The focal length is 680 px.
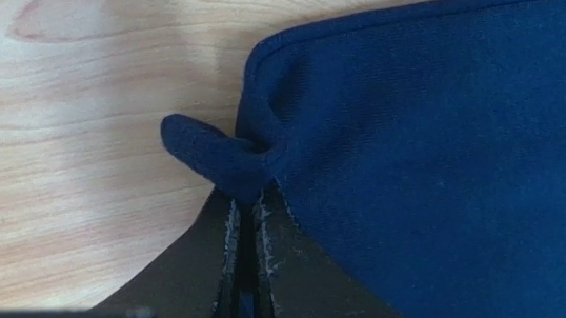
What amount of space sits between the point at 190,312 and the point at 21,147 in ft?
0.282

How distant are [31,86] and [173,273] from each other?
0.071m

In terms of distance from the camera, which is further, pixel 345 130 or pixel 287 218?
pixel 345 130

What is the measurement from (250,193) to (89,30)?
1.87 inches

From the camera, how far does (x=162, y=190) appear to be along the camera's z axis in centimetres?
15.3

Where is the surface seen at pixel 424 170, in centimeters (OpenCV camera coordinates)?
(3.1, 0.2, 15.2)

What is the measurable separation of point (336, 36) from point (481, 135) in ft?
0.127

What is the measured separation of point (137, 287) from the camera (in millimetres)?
87

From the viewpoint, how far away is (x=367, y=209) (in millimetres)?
155

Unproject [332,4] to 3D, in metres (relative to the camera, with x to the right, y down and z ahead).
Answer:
(0.010, -0.031, 0.138)

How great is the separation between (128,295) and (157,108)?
0.068 meters

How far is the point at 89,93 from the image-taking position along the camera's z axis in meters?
0.143

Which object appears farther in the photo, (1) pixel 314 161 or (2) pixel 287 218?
(1) pixel 314 161

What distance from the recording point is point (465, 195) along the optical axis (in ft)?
0.508

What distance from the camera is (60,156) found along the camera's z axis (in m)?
0.148

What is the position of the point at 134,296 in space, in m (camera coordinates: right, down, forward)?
(-0.018, 0.017, 0.084)

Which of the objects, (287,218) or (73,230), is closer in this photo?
(287,218)

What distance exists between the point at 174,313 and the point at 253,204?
0.156 feet

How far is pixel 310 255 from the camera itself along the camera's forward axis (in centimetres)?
10.0

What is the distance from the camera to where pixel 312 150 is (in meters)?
0.148

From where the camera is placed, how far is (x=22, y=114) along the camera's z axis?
0.144m
